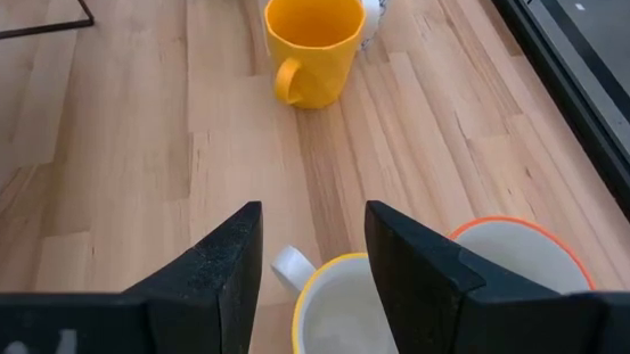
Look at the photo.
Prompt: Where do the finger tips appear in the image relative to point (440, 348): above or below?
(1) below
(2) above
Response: (2) above

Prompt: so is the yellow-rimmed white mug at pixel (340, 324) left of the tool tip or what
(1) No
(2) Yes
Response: (1) No

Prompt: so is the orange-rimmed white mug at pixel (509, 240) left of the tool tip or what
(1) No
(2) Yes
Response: (1) No

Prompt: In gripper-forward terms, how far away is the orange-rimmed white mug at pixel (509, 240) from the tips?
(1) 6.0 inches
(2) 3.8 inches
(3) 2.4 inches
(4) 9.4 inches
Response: (2) 3.8 inches

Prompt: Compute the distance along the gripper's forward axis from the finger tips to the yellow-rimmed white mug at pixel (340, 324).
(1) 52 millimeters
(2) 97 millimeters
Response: (2) 97 millimeters

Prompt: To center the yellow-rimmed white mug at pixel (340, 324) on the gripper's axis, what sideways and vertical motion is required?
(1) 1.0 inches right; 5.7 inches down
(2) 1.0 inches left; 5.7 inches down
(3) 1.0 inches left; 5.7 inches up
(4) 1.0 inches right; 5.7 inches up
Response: (1) 1.0 inches right; 5.7 inches down

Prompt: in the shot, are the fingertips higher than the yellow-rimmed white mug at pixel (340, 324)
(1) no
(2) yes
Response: (2) yes

